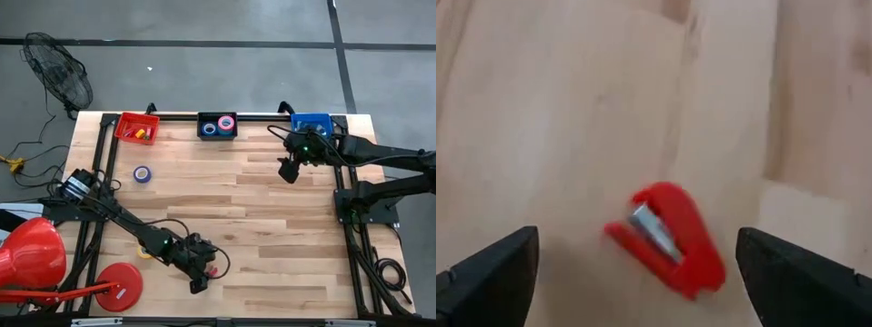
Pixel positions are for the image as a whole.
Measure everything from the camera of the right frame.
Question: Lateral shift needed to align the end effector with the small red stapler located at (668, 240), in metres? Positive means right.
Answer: 0.010

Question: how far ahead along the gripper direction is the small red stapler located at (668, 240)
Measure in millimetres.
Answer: 7

